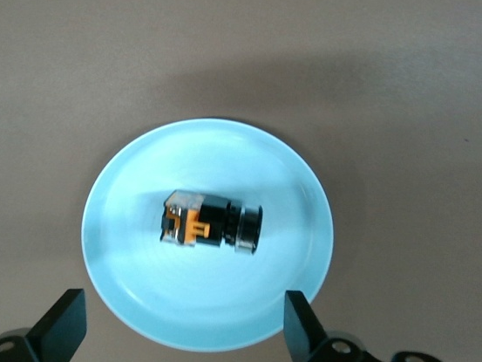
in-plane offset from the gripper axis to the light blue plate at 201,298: right 0.007 m and down 0.045 m
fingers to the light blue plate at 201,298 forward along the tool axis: 0.110 m
